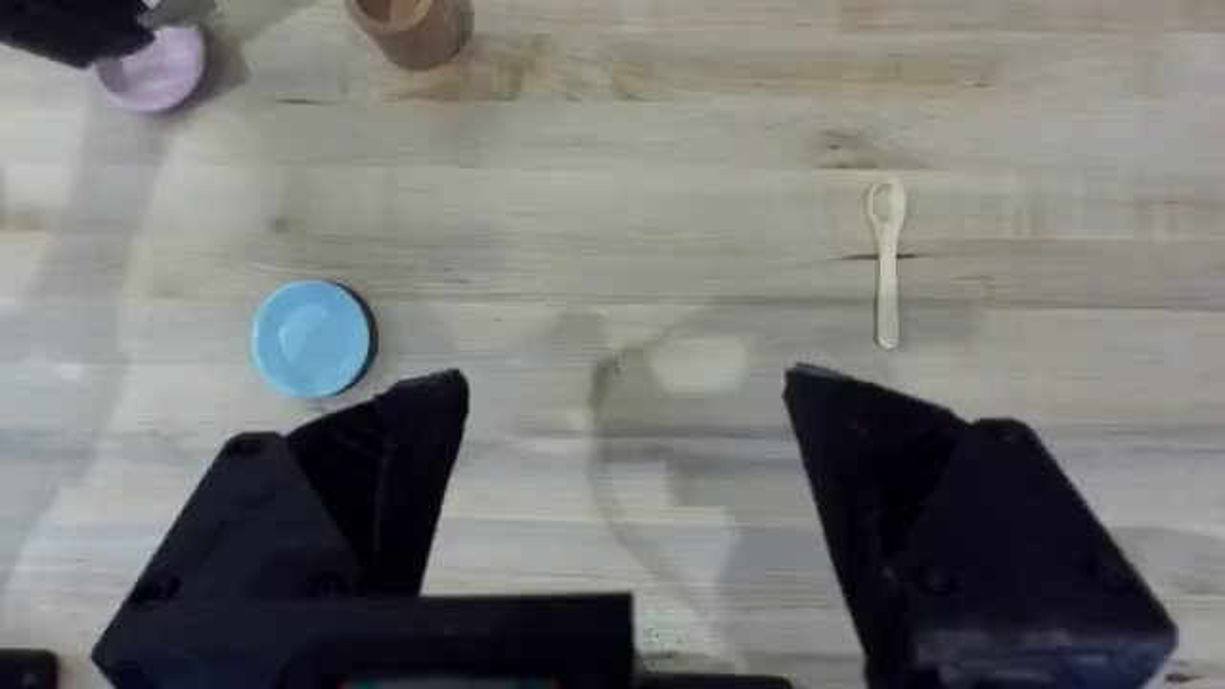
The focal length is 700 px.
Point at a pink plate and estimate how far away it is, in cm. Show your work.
Position in the image: (150, 79)
Edges: (112, 97), (203, 48)
Size in the image = √((203 - 112)² + (97 - 48)²) = 103 px
Actual size ≈ 7.1 cm
Distance = focal length · actual size / size in the image = 700 · 7.1 / 103 = 48.3 cm
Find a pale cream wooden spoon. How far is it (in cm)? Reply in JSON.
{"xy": [887, 226], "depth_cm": 46.1}
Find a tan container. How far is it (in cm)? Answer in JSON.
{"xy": [418, 29], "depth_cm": 42.6}
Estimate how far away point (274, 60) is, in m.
0.48
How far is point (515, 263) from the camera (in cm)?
47.1
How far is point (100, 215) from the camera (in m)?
0.48
